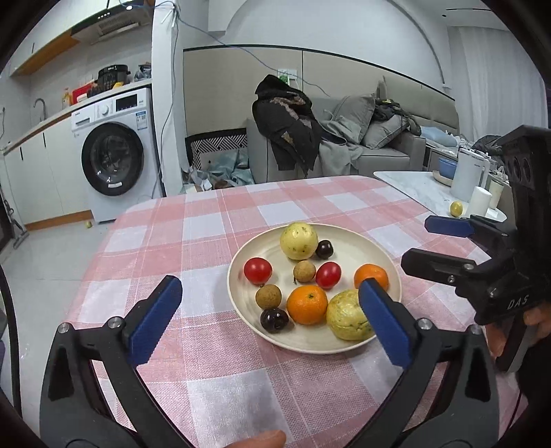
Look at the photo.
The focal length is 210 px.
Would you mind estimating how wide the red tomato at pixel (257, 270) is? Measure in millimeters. Around 32 mm.
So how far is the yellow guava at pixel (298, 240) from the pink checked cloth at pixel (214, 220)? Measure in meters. Around 0.184 m.
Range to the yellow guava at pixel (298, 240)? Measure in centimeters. Around 24.8 cm.
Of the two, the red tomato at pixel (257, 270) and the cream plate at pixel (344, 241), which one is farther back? The cream plate.
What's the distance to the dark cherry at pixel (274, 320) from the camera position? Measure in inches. Around 6.8 in.
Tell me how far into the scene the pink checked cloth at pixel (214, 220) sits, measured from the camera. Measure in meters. Around 0.373 m.
